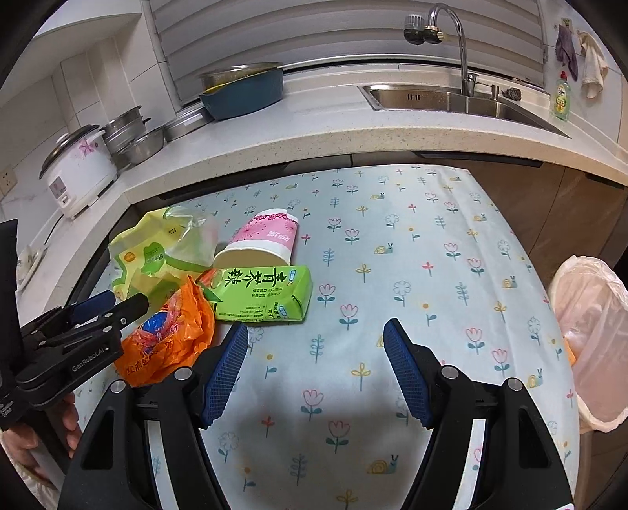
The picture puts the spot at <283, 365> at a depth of 18.1 cm.
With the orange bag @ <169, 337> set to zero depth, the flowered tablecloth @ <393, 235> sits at 6.5 cm.
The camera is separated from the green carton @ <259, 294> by 21.1 cm.
